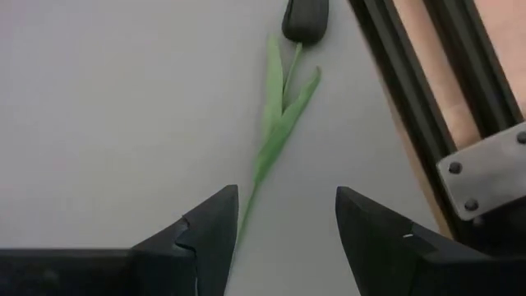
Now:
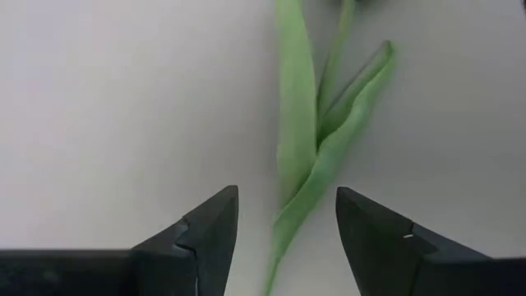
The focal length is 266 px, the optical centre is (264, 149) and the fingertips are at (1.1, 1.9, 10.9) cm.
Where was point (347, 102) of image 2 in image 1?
[297, 91]
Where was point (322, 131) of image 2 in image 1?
[284, 104]
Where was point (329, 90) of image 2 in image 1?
[289, 84]
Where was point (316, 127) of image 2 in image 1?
[282, 102]
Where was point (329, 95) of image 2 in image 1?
[289, 87]
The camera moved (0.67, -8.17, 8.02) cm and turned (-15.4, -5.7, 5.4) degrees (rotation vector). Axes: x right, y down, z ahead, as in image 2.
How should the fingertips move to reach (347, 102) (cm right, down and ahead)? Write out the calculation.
Same point in image 1: (297, 91)
Lens distortion: small
Corrected for the turn = (297, 91) rotated by (15.4, 5.7, -5.4) degrees = (319, 3)
Disparity in y = 3 - 102 = -99 px
Pixels from centre = 3 - 149 = -146 px
Depth = (focal length * move down - pixels from centre * move ahead) / disparity = (266 * (-8.17) - (-146) * 8.02) / (-99) = (-2173.22 - (-1170.92)) / (-99) = -1002.3 / (-99) = 10.1 cm
Right of the camera = (x - centre x) * depth / focal length = (347 - 264) * 10.1 / 266 = 3.2 cm
Down from the camera = (y - centre y) * depth / focal length = (102 - 149) * 10.1 / 266 = -1.8 cm
Offset = (right, down, depth) - fingertips = (3.2, -1.8, 10.1) - (1.1, 1.9, 10.9) = (2.1, -3.7, -0.8) cm
Would the fingertips close on that exact spot? no
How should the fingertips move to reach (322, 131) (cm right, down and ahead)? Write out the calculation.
Same point in image 1: (284, 104)
Lens distortion: small
Corrected for the turn = (284, 104) rotated by (15.4, 5.7, -5.4) degrees = (306, 21)
Disparity in y = 21 - 131 = -110 px
Pixels from centre = 21 - 149 = -128 px
Depth = (focal length * move down - pixels from centre * move ahead) / disparity = (266 * (-8.17) - (-128) * 8.02) / (-110) = (-2173.22 - (-1026.56)) / (-110) = -1146.66 / (-110) = 10.4 cm
Right of the camera = (x - centre x) * depth / focal length = (322 - 264) * 10.4 / 266 = 2.3 cm
Down from the camera = (y - centre y) * depth / focal length = (131 - 149) * 10.4 / 266 = -0.7 cm
Offset = (right, down, depth) - fingertips = (2.3, -0.7, 10.4) - (1.1, 1.9, 10.9) = (1.2, -2.6, -0.5) cm
Would the fingertips close on that exact spot? no
